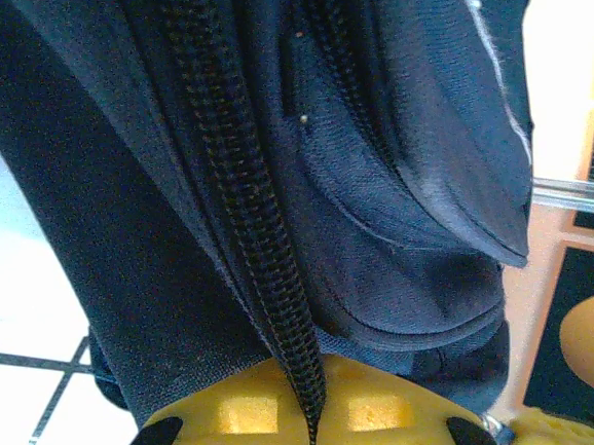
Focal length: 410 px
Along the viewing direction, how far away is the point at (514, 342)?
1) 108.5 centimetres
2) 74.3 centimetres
2
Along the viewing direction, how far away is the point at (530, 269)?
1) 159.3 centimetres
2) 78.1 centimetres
2
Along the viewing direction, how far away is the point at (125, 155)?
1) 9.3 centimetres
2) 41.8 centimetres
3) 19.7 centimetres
1
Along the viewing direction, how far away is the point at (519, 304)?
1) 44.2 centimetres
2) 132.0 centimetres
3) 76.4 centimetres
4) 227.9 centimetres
3
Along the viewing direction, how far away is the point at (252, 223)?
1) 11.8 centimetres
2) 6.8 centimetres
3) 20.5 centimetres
2
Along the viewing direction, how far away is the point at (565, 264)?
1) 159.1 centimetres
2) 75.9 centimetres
2
